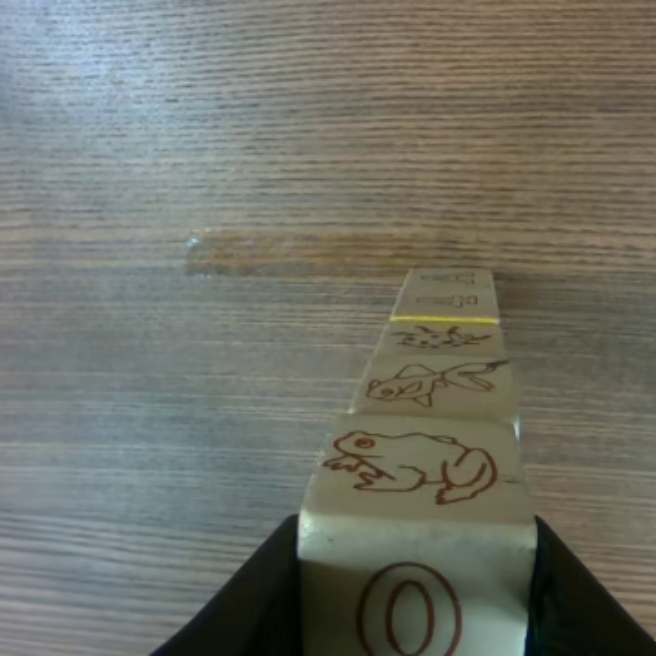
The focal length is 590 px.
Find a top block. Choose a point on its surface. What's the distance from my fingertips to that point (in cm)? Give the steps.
Where the fingertips would meet: pixel (414, 543), depth ≈ 9.5 cm
Top block: pixel (447, 294), depth ≈ 18.0 cm
Ahead = object depth - fingertip depth = 18.0 - 9.5 = 8.5 cm
Right of the fingertips ≈ 1.0 cm
Down from the fingertips ≈ -4.5 cm
Distance = sqrt(ahead^2 + right^2 + down^2) = sqrt(8.5^2 + 1.0^2 + (-4.5)^2) = 9.7 cm
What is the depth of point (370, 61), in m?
0.20
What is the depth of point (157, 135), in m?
0.21
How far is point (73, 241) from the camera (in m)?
0.23
